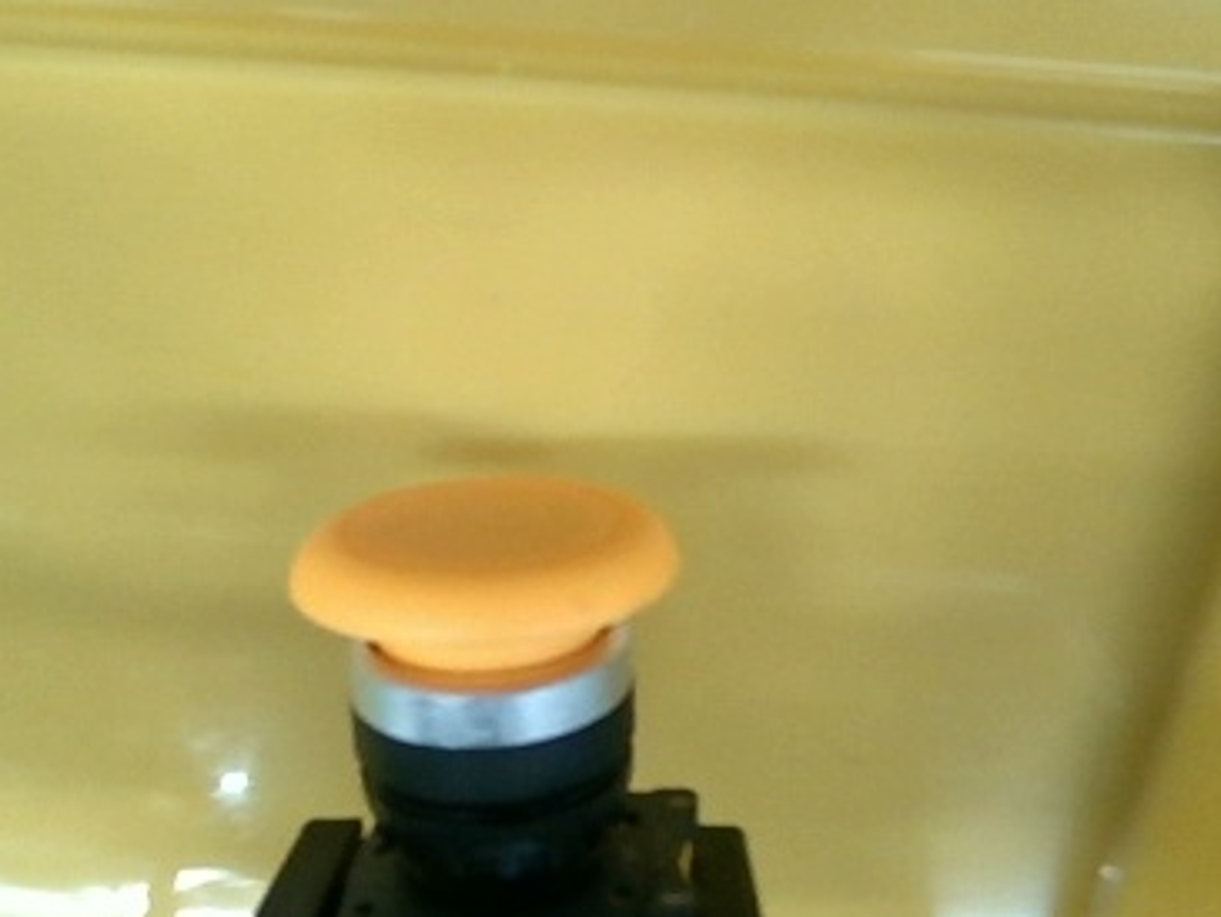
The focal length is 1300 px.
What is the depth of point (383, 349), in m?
0.17
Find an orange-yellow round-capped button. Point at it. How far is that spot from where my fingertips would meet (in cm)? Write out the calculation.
Where the fingertips would meet: pixel (532, 901), depth ≈ 16.4 cm
Orange-yellow round-capped button: pixel (500, 573), depth ≈ 12.7 cm
Ahead = object depth - fingertip depth = 12.7 - 16.4 = -3.7 cm
Right of the fingertips ≈ -0.1 cm
Down from the fingertips ≈ -4.6 cm
Straight-line distance = √(ahead² + right² + down²) = √((-3.7)² + (-0.1)² + (-4.6)²) = 5.9 cm
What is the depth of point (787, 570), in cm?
18.4
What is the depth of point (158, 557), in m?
0.18
